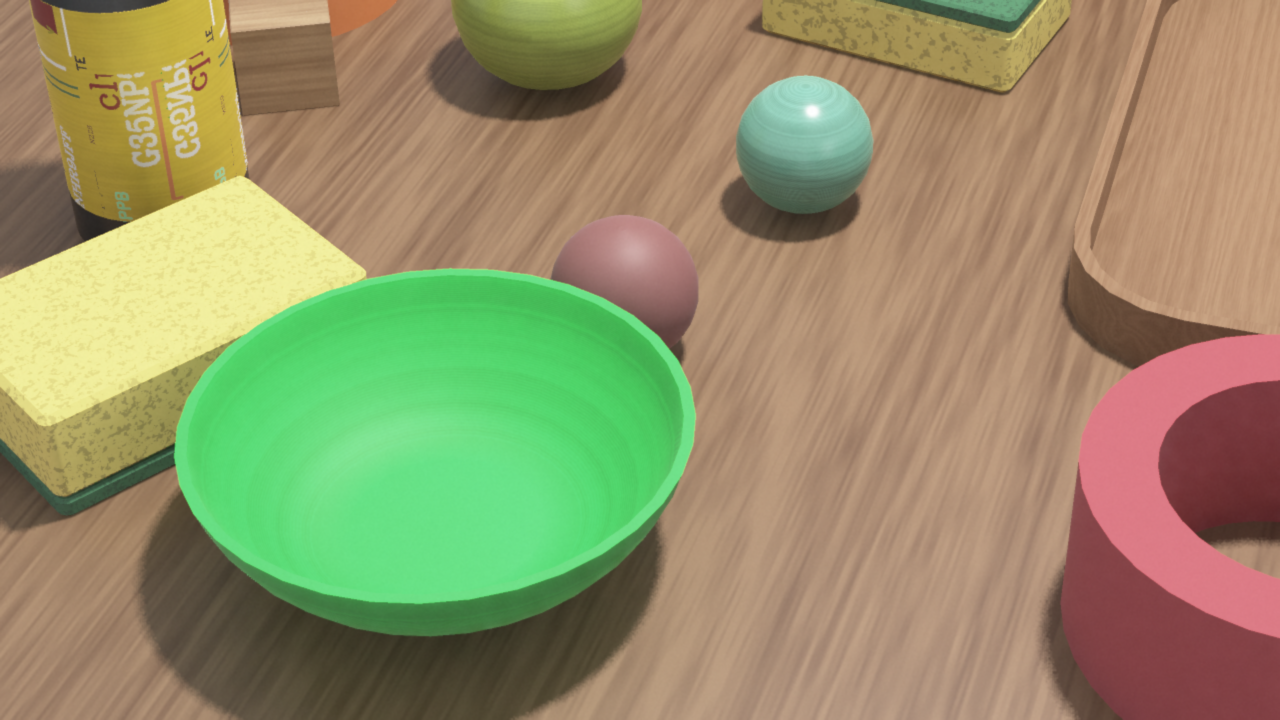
the bowl near (436, 448) observed depth: 63.8 cm
depth at the spot at (133, 379): 61.7 cm
the sponge near (142, 333) range from camera: 63.1 cm
